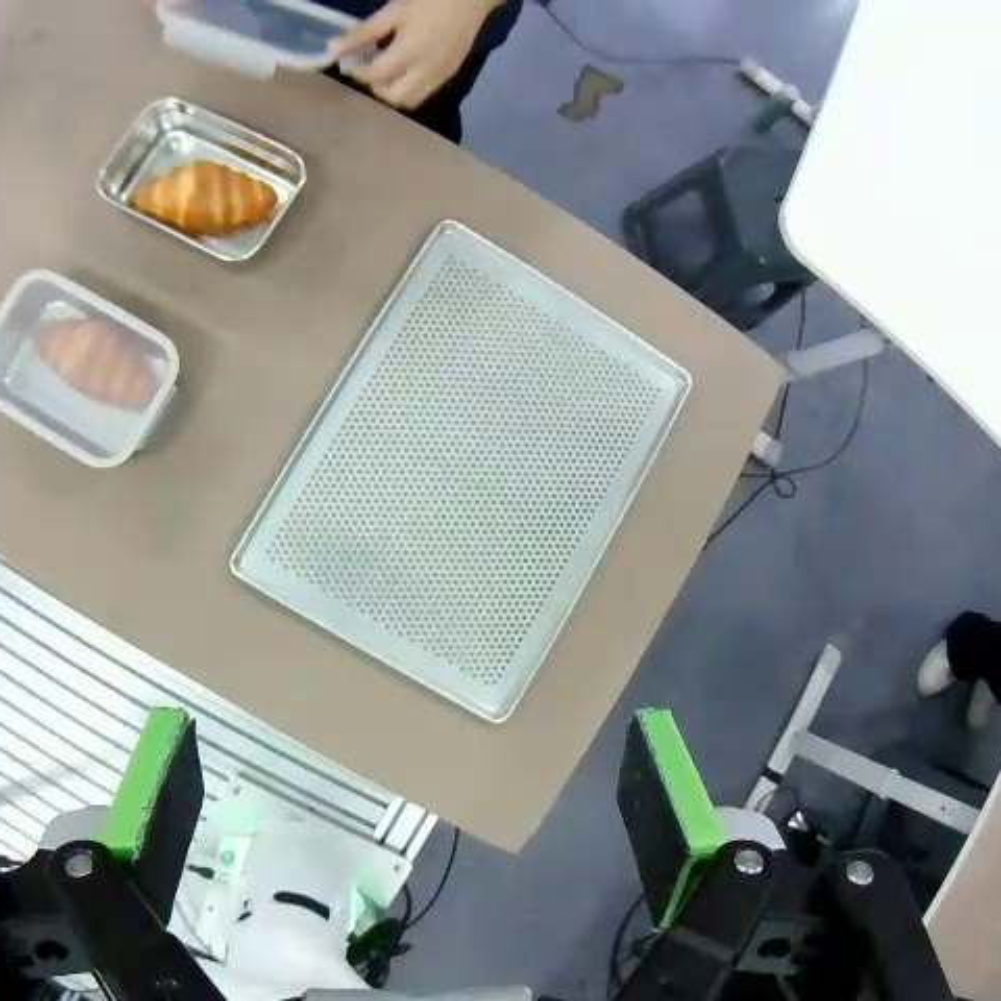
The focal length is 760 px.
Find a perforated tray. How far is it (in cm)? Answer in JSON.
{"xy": [436, 522], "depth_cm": 71.9}
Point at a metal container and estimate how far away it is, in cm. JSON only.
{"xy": [178, 134], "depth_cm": 68.8}
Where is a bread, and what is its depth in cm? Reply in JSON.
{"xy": [205, 199], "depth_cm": 65.4}
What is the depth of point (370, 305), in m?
0.717
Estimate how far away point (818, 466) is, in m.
1.727
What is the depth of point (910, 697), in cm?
175.3
